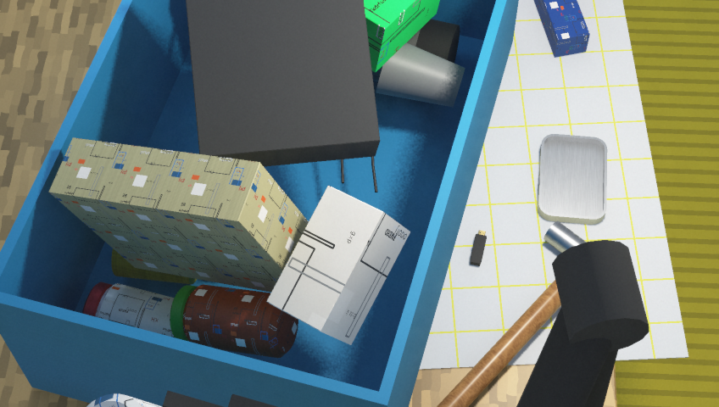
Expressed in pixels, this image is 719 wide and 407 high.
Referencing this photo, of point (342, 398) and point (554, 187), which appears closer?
point (342, 398)

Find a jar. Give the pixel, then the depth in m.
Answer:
(231, 320), 1.301 m

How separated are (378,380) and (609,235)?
0.322 m

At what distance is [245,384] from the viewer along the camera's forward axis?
122.6 cm

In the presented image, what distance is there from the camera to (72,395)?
4.607 ft

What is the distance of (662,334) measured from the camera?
56.76 inches

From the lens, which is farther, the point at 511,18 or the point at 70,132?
the point at 511,18

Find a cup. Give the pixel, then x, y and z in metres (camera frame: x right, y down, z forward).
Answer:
(420,76), at (0.070, -0.144, 1.486)

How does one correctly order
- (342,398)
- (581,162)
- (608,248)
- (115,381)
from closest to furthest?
(608,248)
(342,398)
(115,381)
(581,162)

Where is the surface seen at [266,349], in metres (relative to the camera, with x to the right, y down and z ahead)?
(-0.092, 0.145, 1.296)

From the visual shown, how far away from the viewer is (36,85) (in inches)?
64.04

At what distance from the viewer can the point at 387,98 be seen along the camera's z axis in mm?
1604

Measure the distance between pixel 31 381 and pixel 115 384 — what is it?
12.6 centimetres

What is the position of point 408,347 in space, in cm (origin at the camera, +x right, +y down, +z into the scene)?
(4.6, 13.6, 123.5)

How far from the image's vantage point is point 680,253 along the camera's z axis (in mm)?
2543

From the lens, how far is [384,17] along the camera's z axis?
141.4cm

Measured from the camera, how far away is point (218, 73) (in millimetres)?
1325

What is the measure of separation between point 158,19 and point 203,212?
0.385 meters

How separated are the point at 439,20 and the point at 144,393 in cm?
61.4
